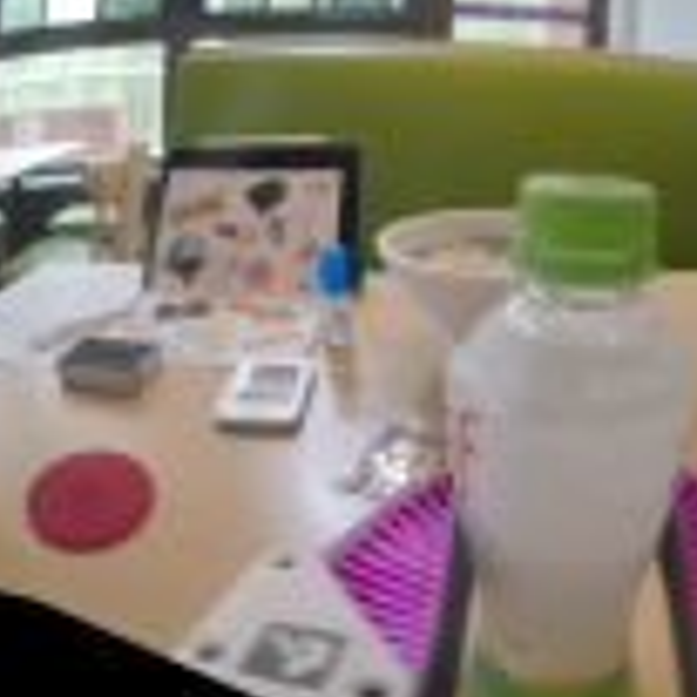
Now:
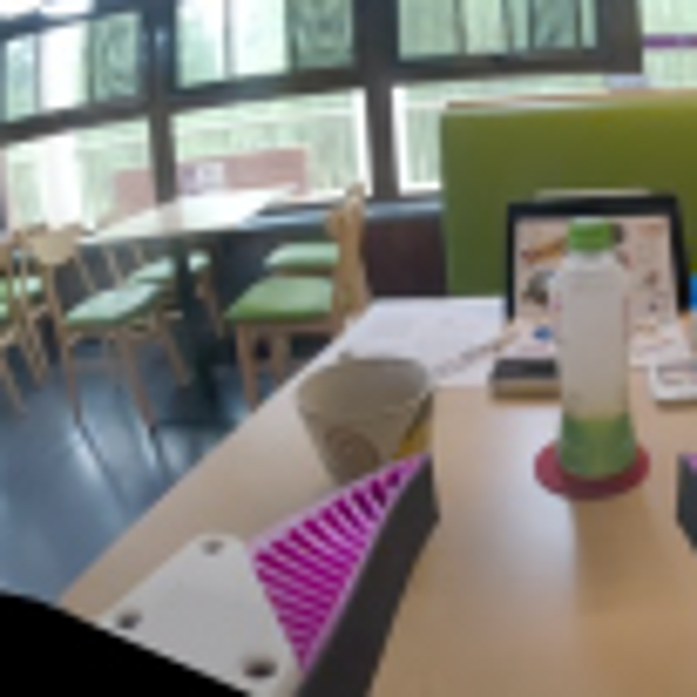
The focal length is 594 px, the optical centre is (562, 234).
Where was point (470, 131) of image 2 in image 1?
[205, 78]
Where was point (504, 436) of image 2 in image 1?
[33, 440]
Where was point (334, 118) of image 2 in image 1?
[133, 72]
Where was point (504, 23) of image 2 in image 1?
out of view
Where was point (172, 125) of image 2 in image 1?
out of view
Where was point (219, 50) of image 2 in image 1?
out of view
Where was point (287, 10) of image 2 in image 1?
out of view
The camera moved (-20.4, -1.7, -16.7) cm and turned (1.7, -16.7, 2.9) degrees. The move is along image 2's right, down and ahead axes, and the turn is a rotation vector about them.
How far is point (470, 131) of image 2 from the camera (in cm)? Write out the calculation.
Match in image 1: (205, 78)
Lens distortion: too large to triangulate
Depth by eye ≈ 137.3 cm
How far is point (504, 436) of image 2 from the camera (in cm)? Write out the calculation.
Match in image 1: (33, 440)
Lens distortion: too large to triangulate
Depth by eye ≈ 49.2 cm
